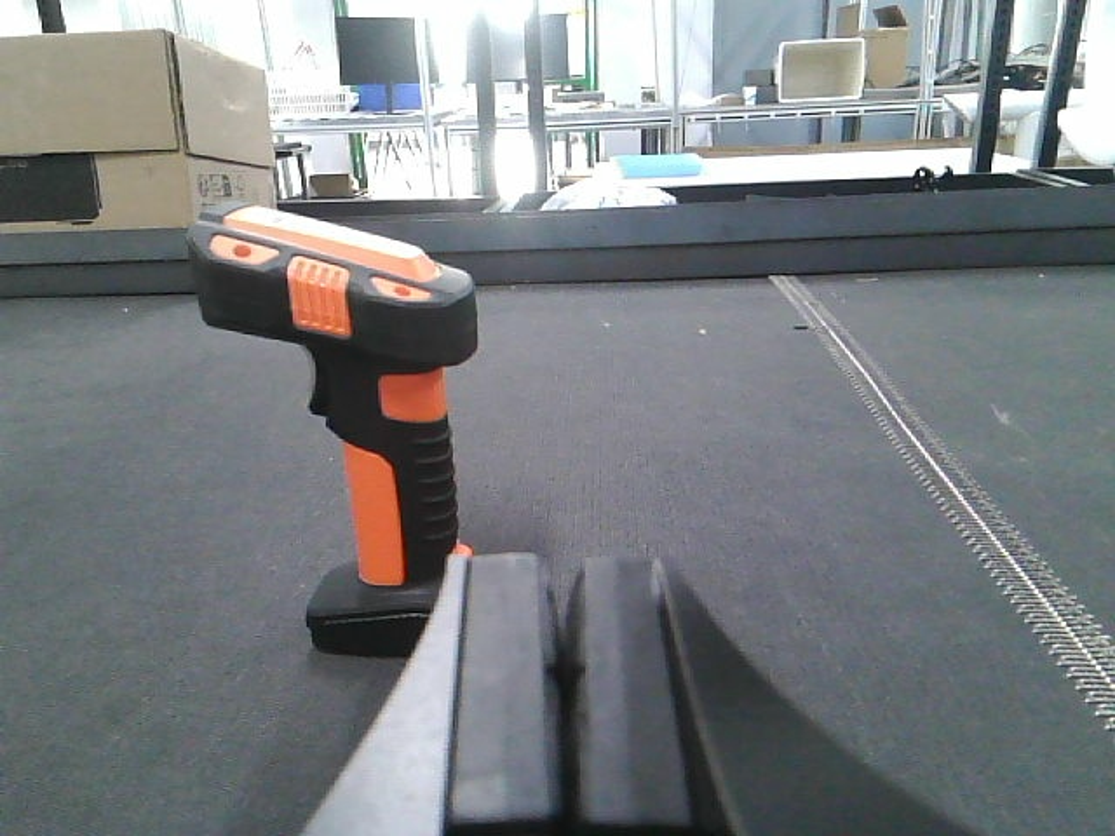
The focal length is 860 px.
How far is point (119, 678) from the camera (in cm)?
35.8
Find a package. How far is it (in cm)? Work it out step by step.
Position in the image: (129, 129)
Edge pixels: (132, 32), (137, 227)
Apparent span = √((137 − 132)² + (227 − 32)²) = 195 px
True span ≈ 21.3 cm
Depth = focal length × true span ÷ apparent span = 860 × 21.3 ÷ 195 = 93.9 cm
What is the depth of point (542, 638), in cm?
9.5
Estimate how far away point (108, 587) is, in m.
0.426
